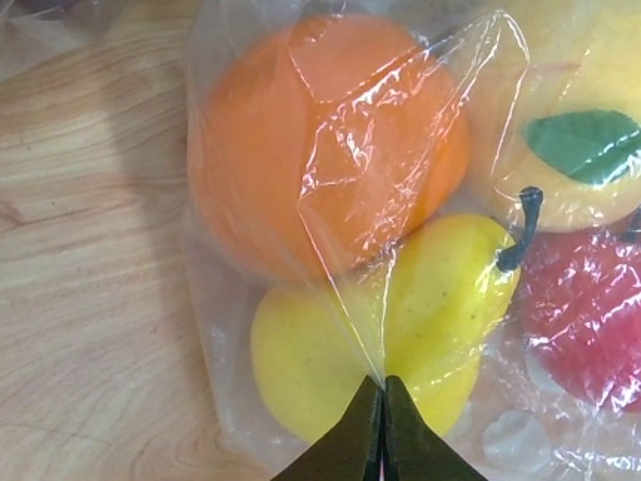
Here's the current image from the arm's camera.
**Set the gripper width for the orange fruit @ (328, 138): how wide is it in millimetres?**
approx. 76 mm

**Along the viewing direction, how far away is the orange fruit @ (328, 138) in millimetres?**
approx. 142 mm

